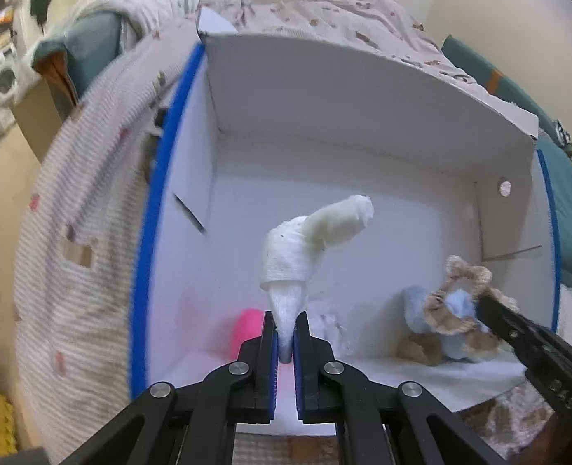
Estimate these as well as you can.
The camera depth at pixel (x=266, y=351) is 8.3 centimeters.
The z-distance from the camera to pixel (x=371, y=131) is 22.3 centimeters.
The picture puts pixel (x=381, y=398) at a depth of 6.1 centimeters.
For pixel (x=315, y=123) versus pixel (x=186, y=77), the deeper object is pixel (x=315, y=123).
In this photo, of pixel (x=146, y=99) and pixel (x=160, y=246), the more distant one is pixel (x=146, y=99).
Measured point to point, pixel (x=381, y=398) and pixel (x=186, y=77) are 18.0 centimeters apart.
